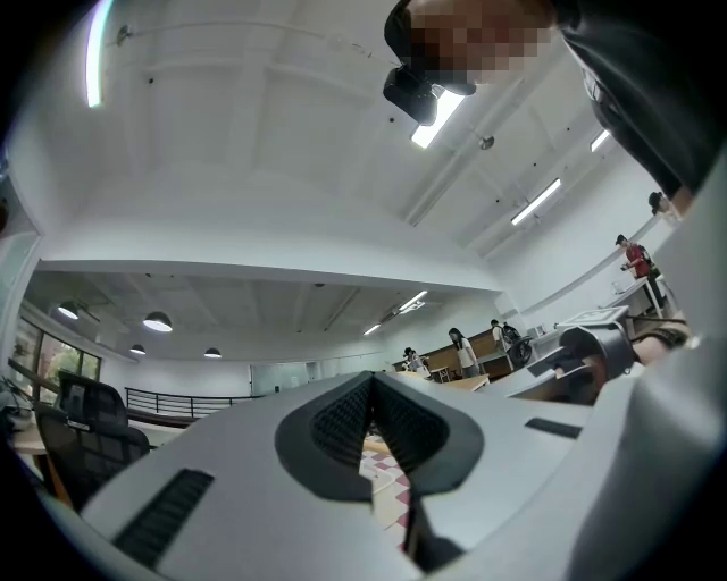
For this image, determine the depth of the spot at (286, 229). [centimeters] I'd say 163.9cm.
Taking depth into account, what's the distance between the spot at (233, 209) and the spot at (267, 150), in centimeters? Somewhere around 90.0cm.
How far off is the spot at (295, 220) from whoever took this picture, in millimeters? Looks like 1753mm.
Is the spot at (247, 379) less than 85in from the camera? no
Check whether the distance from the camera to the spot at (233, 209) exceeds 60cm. yes
